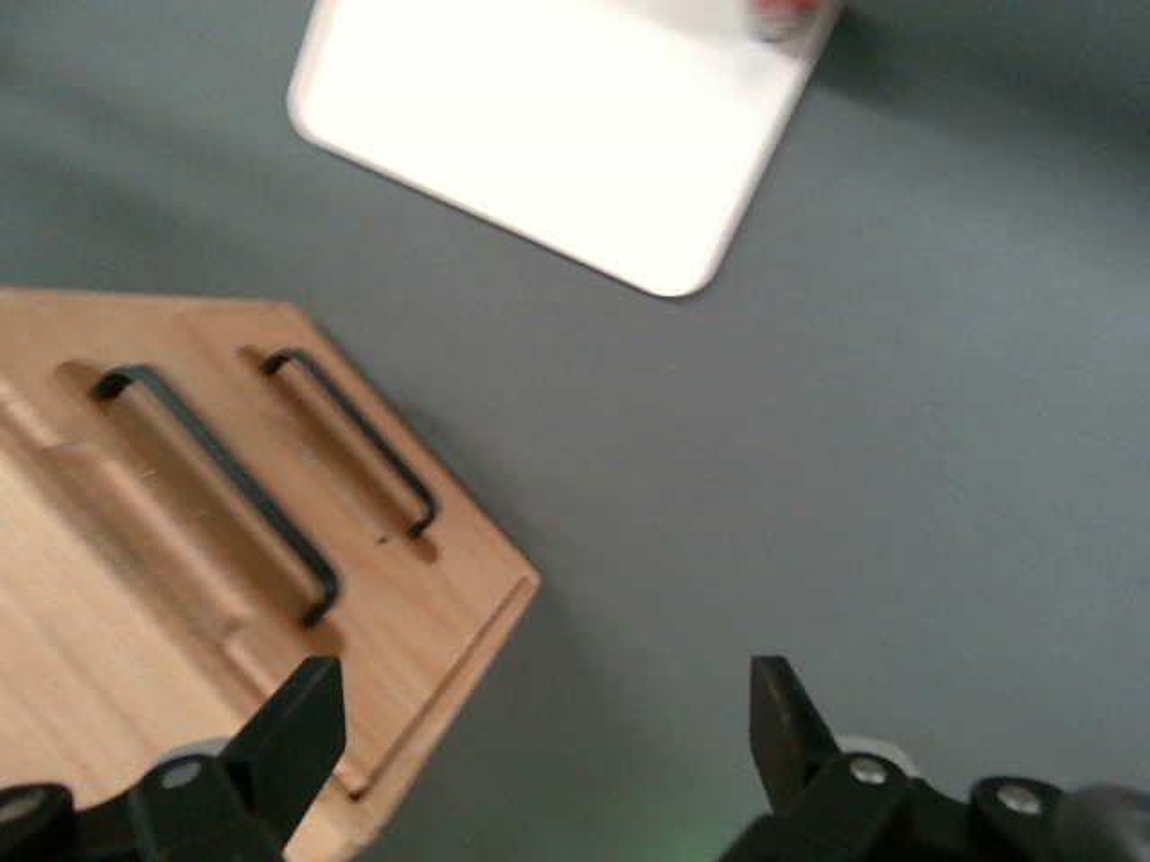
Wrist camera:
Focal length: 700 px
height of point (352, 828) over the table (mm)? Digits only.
335
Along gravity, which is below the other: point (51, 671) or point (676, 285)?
point (676, 285)
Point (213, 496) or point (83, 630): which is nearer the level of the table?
point (213, 496)
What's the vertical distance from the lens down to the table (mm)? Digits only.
584
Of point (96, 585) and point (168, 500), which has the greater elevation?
point (96, 585)
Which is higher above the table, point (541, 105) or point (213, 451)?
point (213, 451)
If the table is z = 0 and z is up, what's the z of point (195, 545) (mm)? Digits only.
293
